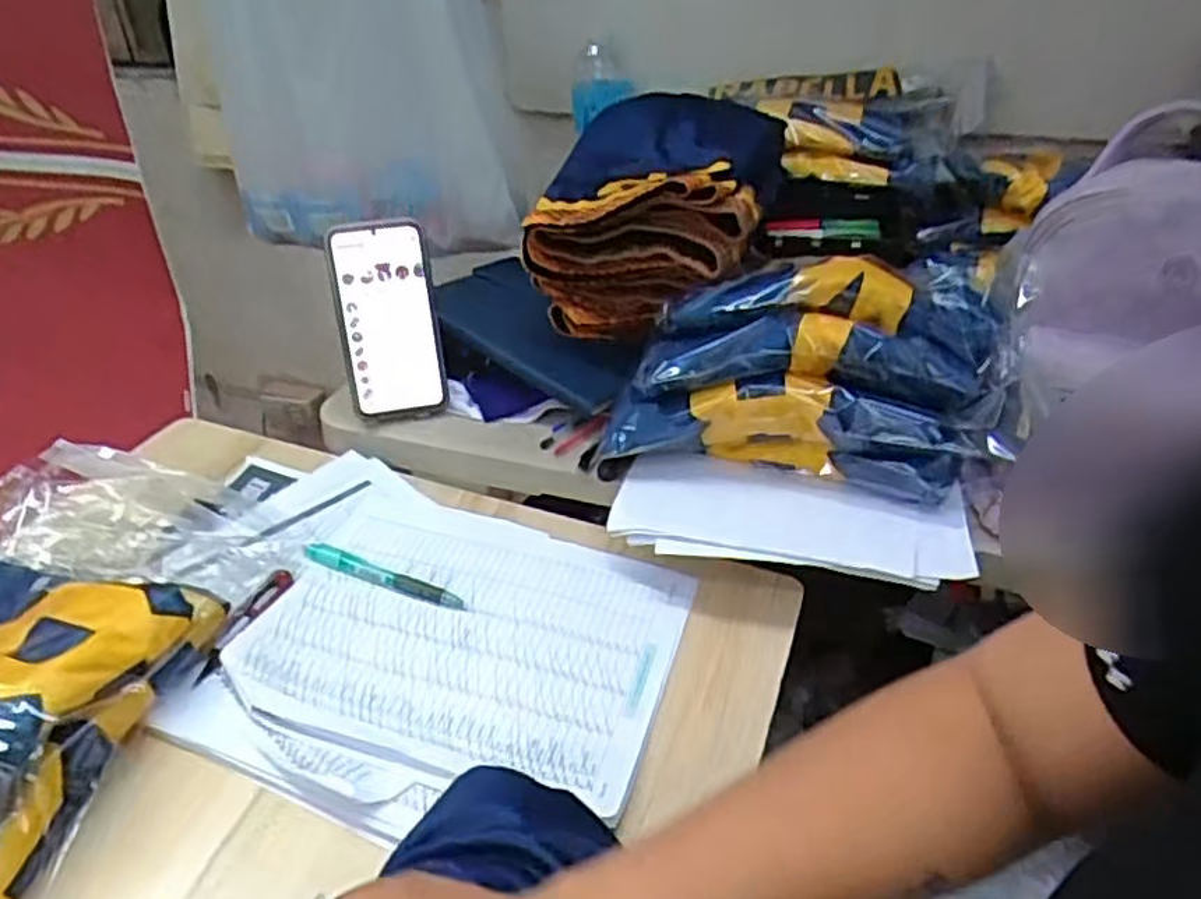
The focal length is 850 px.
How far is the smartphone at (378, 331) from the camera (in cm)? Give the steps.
Opposite edges: (371, 221), (404, 417)
Physical span parallel to the image plane: about 17.0 cm
Apparent span = sqrt((404 - 371)^2 + (417 - 221)^2) = 199 px
Depth = focal length * physical span / apparent span = 850 * 17.0 / 199 = 72.6 cm
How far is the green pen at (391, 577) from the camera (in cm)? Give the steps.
Opposite edges: (305, 548), (465, 608)
Physical span parallel to the image plane: about 12.6 cm
Apparent span = sqrt((465 - 305)^2 + (608 - 548)^2) = 171 px
Depth = focal length * physical span / apparent span = 850 * 12.6 / 171 = 62.6 cm
